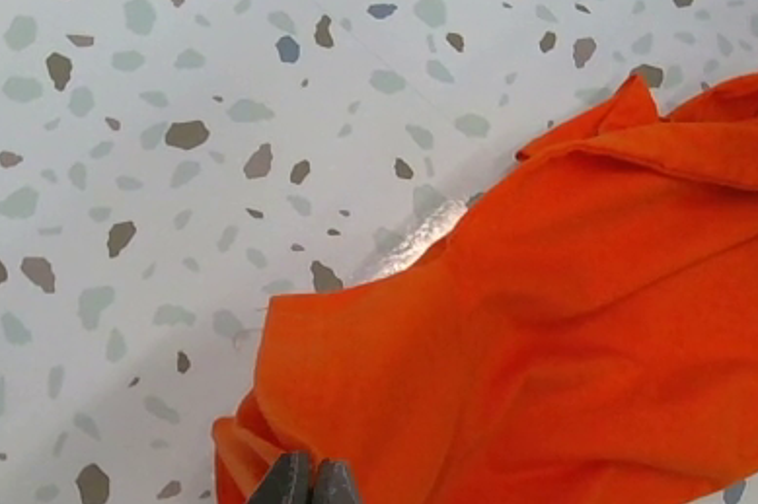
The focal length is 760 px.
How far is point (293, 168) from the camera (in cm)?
37.8
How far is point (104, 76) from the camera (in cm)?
37.5
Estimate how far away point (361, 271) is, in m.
0.371
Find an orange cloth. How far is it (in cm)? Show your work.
Position in the image: (630, 325)
Edge pixels: (524, 152), (729, 481)
Size in the image = √((729 - 524)² + (481 - 152)²) = 388 px
Real size ≈ 18.0 cm
Distance = focal length · real size / size in the image = 760 · 18.0 / 388 = 35.3 cm
